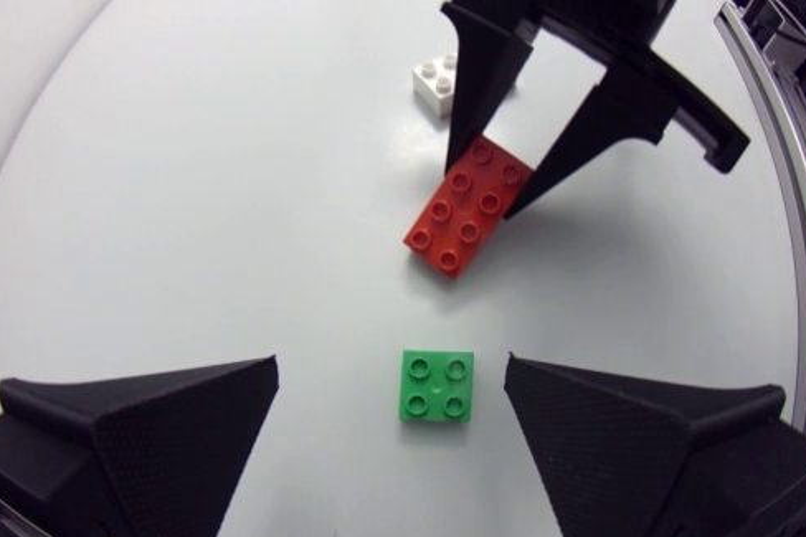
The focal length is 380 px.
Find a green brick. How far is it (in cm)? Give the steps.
Pixel: (436, 385)
Endpoints: (401, 385), (472, 387)
Apparent span = √((472 − 401)² + (387 − 385)²) = 71 px
True span ≈ 3.1 cm
Depth = focal length × true span / apparent span = 380 × 3.1 / 71 = 16.6 cm
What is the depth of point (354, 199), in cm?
20.6
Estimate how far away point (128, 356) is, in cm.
19.3
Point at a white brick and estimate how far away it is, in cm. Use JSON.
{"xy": [435, 80], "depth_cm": 20.5}
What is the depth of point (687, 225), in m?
0.18
